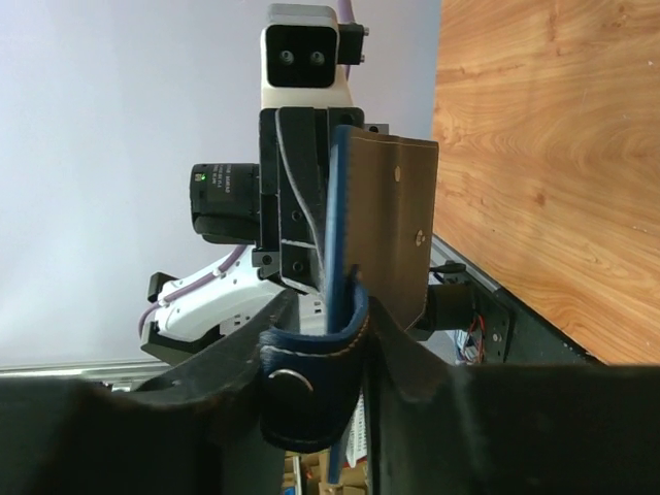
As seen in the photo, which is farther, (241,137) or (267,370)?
(241,137)

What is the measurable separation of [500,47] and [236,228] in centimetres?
39.8

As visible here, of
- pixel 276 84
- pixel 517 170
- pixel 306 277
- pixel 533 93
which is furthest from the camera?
pixel 517 170

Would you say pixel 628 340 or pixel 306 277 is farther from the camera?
pixel 628 340

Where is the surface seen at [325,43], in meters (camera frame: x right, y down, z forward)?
(-0.002, -0.119, 0.258)

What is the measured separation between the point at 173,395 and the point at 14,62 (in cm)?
85.1

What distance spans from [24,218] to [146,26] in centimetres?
39.2

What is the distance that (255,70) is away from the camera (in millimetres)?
749

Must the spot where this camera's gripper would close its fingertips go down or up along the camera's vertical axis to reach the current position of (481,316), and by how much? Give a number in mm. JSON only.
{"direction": "down", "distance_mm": 71}

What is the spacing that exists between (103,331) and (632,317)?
86.7 cm

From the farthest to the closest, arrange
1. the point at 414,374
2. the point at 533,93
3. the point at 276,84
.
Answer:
the point at 533,93 > the point at 276,84 > the point at 414,374

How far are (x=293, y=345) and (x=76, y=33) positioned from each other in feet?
2.649

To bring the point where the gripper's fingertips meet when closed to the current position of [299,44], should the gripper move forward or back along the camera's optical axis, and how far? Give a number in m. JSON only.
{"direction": "forward", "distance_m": 0.107}

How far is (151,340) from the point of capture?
49.7 centimetres

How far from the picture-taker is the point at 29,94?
2.370 ft

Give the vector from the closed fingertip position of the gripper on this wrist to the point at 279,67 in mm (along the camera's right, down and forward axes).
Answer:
(-29, -125, 117)

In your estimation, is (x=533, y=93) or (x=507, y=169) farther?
(x=507, y=169)

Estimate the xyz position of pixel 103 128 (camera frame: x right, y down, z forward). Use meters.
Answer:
(-0.379, -0.200, 0.752)

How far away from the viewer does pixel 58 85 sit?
0.723 m

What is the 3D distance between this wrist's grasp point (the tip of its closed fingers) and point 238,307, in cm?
34.4

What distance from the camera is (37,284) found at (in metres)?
0.824

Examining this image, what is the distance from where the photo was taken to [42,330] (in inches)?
33.66

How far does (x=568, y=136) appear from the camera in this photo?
0.400 meters

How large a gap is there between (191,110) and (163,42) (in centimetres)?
11.1

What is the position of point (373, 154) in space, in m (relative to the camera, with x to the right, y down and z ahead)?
(0.017, -0.035, 0.164)

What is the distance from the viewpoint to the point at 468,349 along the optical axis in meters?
0.605

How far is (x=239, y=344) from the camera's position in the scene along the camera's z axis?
0.325 ft
